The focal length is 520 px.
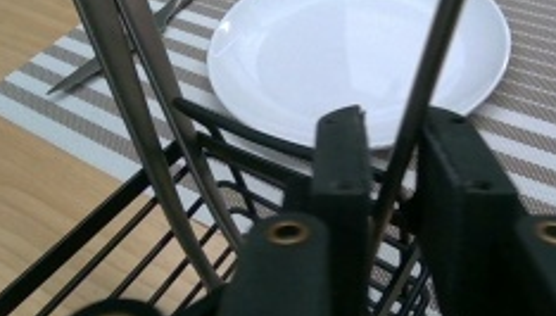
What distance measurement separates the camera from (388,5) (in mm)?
375

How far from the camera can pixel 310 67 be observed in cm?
34.9

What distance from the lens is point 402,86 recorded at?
0.320 m

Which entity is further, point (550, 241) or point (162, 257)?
point (162, 257)

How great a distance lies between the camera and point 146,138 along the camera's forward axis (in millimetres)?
147

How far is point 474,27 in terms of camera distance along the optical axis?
0.335 m

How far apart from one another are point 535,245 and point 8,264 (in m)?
0.295

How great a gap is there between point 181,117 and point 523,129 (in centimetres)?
21.6

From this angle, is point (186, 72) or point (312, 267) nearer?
point (312, 267)

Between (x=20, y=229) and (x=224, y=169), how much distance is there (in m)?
0.116

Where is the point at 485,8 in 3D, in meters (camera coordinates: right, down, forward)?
(0.144, -0.103, 0.336)

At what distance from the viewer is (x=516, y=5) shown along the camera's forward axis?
35.6 cm

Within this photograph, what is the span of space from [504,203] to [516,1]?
13.70 inches

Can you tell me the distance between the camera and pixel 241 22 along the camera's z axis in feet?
1.245

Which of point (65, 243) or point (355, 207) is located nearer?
point (355, 207)

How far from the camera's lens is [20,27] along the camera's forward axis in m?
0.453

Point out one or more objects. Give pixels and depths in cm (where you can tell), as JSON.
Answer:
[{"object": "caddy", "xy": [200, 193]}, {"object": "plate", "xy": [359, 43], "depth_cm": 35.5}]

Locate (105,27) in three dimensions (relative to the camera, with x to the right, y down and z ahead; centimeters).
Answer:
(-4.3, -3.3, 13.4)
